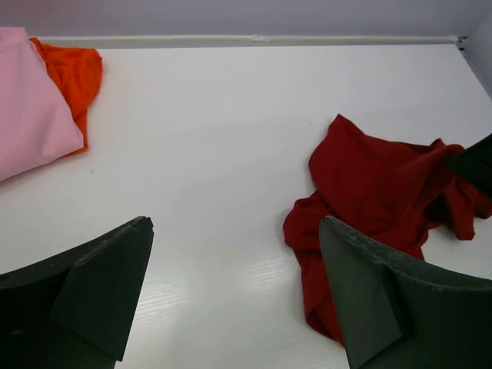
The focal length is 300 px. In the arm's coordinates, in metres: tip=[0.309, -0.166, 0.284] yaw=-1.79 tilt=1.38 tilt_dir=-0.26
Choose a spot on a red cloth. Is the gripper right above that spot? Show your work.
Red cloth: pixel (392, 190)
Where the gripper would land: (208, 298)
Error right in the picture ≈ 0.251 m
Error up in the picture ≈ 0.141 m
Picture right, in the arm's axes = (cos(yaw), sin(yaw)) = (cos(-1.79), sin(-1.79)) = (-0.217, -0.976)
Picture up, in the arm's axes = (-sin(yaw), cos(yaw)) = (0.976, -0.217)
Move = error right × picture right + error up × picture up = 0.251 × (-0.217, -0.976) + 0.141 × (0.976, -0.217) = (0.083, -0.276) m
New position = tip + move = (0.309, -0.166) + (0.083, -0.276) = (0.392, -0.442) m
Length of the move = √(0.083² + (-0.276)²) = 0.288 m
Lined up (within 0.02 m)? 0.288 ≥ 0.02, so no
